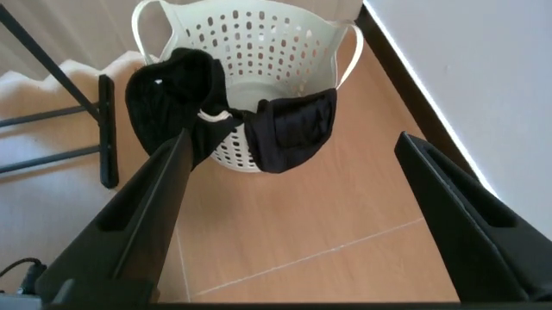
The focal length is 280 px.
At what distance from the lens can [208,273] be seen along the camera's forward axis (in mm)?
708

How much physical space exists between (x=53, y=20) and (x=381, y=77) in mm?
1068

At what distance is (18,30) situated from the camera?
53.9 cm

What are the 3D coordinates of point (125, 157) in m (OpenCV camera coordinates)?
(-0.450, 0.005, 0.845)

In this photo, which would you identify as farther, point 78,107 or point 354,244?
point 78,107

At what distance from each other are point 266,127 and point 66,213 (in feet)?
2.088

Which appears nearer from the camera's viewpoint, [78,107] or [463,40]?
[463,40]

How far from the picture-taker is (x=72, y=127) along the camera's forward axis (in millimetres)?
881

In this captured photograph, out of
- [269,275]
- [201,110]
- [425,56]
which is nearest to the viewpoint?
[201,110]

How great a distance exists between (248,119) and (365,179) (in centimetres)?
47.6

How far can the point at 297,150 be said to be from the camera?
0.581 meters

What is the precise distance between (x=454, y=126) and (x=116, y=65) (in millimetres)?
1141

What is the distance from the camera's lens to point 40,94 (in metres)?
0.936

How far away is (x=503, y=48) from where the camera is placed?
0.643 metres

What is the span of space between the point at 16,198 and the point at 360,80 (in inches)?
44.92

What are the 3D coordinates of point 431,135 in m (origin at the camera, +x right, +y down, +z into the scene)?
(0.516, -0.065, 0.913)

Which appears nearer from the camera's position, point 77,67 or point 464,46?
point 464,46

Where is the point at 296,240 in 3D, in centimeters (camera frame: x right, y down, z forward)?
(6.0, 23.0, 75.4)

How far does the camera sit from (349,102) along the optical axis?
0.977 m

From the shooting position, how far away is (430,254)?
0.749m

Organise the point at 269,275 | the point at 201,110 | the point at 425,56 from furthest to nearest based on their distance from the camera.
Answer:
1. the point at 425,56
2. the point at 269,275
3. the point at 201,110

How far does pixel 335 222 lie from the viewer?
0.782 metres

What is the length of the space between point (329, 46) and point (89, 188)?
0.766 m
